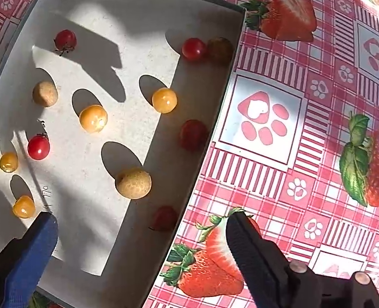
**Tell me how far into the scene the spot at pixel (344, 146) sits, measured from the camera. [cm]**
21.1 cm

**The strawberry tablecloth seen at (270, 123) — depth? [cm]**
21.4 cm

**Tell me the distance from the viewpoint to the spot at pixel (4, 231). [cm]**
20.9 cm

**How far off is the spot at pixel (183, 271) from whoever took this picture? [cm]**
20.7 cm

**What's the depth to the spot at pixel (313, 106)? [cm]**
21.5 cm

**If I'm looking through this camera, how far away is the spot at pixel (84, 302)? [cm]**
19.1 cm

